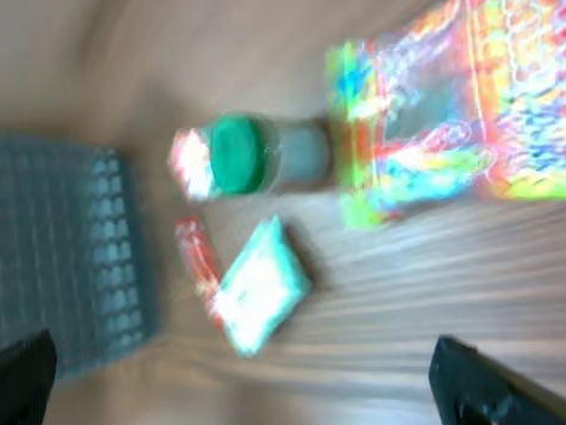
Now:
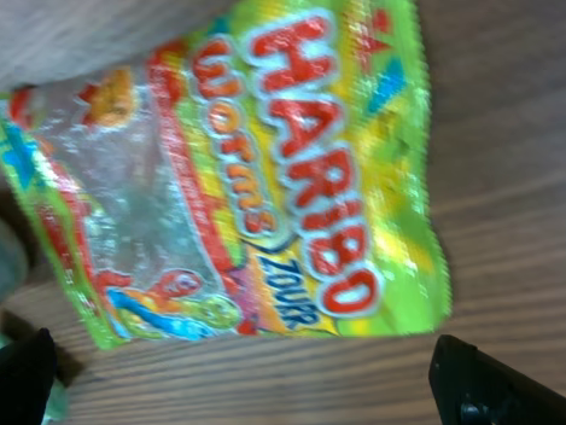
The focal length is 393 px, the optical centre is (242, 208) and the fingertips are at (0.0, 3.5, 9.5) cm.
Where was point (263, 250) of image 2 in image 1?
[528, 95]
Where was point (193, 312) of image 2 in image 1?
[454, 163]
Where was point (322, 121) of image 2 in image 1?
out of view
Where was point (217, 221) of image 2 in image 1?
[494, 79]
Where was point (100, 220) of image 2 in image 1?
[400, 107]
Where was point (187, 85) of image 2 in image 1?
out of view
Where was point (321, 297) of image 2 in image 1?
out of view
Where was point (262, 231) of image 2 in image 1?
[530, 78]
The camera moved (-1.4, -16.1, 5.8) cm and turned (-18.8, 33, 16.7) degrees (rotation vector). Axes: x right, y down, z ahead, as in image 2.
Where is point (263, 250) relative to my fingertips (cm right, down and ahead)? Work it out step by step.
In image 1: (528, 95)
Lens distortion: small
With the camera's turn undone = (528, 95) rotated by (18.8, -33, -16.7) degrees = (226, -75)
Parallax in y = -75 − 250 = -325 px
Pixels from centre = -75 − 208 = -283 px
Depth = (focal length × move down − pixels from centre × move ahead) ÷ parallax = (393 × (-16.1) − (-283) × 5.8) ÷ (-325) = (-6327.3 − (-1641.4)) ÷ (-325) = -4685.9 ÷ (-325) = 14.4 cm
Right of the camera = (x − centre x) × depth ÷ focal length = (263 − 242) × 14.4 ÷ 393 = 0.8 cm
Down from the camera = (y − centre y) × depth ÷ focal length = (250 − 208) × 14.4 ÷ 393 = 1.5 cm
From the fingertips = (right, down, depth) − fingertips = (0.8, 1.5, 14.4) − (0.0, 3.5, 9.5) = (0.8, -2.0, 4.9) cm
Between the fingers? no
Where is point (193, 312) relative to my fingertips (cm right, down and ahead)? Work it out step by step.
In image 1: (454, 163)
Lens distortion: small
With the camera's turn undone = (454, 163) rotated by (18.8, -33, -16.7) degrees = (179, 6)
Parallax in y = 6 − 312 = -306 px
Pixels from centre = 6 − 208 = -202 px
Depth = (focal length × move down − pixels from centre × move ahead) ÷ parallax = (393 × (-16.1) − (-202) × 5.8) ÷ (-306) = (-6327.3 − (-1171.6)) ÷ (-306) = -5155.7 ÷ (-306) = 16.8 cm
Right of the camera = (x − centre x) × depth ÷ focal length = (193 − 242) × 16.8 ÷ 393 = -2.1 cm
Down from the camera = (y − centre y) × depth ÷ focal length = (312 − 208) × 16.8 ÷ 393 = 4.4 cm
From the fingertips = (right, down, depth) − fingertips = (-2.1, 4.4, 16.8) − (0.0, 3.5, 9.5) = (-2.1, 0.9, 7.3) cm
Between the fingers? no
